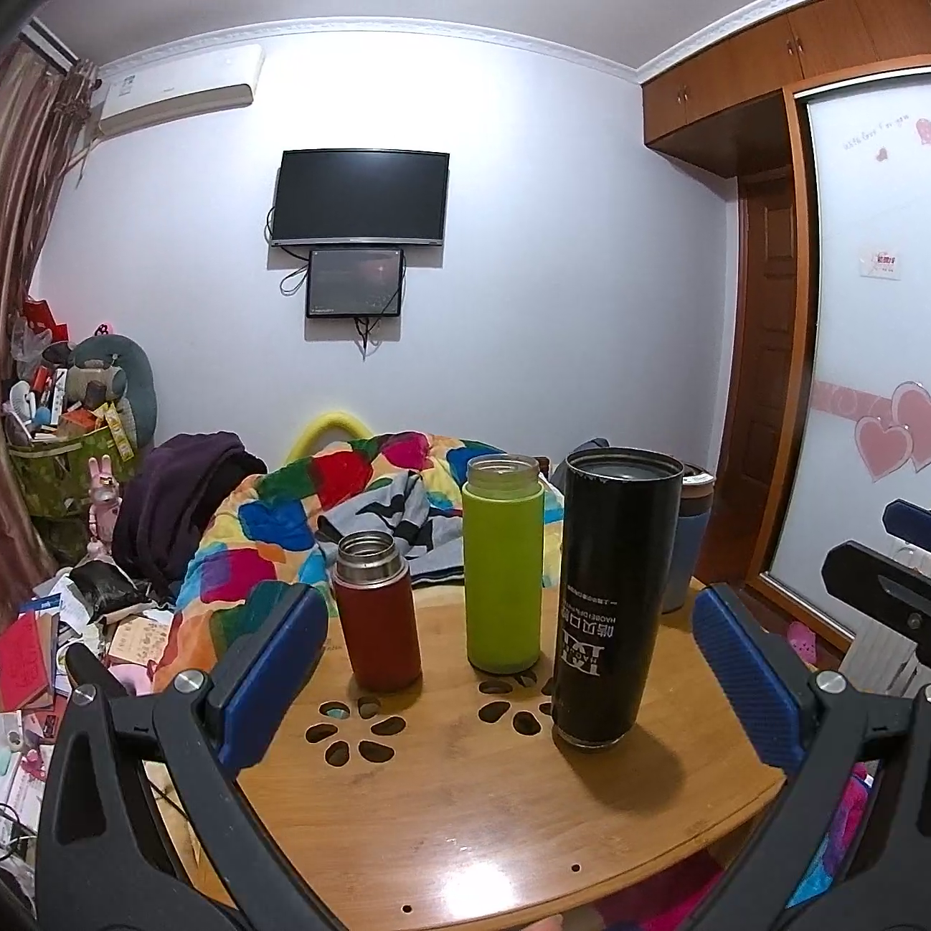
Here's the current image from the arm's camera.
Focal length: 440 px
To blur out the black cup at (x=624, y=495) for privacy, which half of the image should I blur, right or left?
right
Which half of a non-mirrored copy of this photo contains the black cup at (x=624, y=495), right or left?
right
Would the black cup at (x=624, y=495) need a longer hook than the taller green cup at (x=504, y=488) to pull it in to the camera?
no
